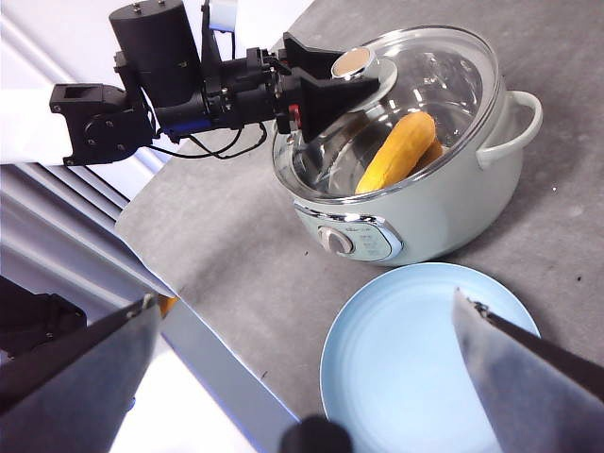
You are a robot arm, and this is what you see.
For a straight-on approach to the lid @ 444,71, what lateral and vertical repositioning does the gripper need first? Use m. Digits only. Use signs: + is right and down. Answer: 0.146, -0.061
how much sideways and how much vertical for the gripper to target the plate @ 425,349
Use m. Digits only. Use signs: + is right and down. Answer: 0.110, 0.185
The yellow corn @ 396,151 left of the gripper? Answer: no
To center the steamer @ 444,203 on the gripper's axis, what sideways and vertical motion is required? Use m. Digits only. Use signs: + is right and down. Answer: 0.120, 0.046
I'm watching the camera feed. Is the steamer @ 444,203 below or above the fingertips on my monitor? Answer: above
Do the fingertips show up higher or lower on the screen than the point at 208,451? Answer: higher
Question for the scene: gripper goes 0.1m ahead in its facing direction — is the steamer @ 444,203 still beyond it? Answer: yes
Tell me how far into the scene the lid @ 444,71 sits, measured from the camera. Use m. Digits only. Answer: 0.460
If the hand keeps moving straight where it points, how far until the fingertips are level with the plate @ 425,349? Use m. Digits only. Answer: 0.219
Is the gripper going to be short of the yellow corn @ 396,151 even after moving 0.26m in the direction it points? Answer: yes
